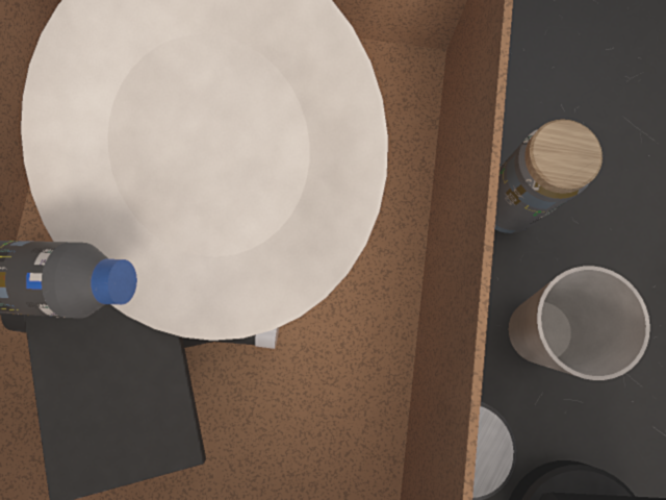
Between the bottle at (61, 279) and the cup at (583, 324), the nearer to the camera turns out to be the bottle.
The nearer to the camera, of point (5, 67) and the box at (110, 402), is the box at (110, 402).
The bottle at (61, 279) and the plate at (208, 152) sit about 0.13m from each other.
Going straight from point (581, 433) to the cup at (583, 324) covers 0.10m.
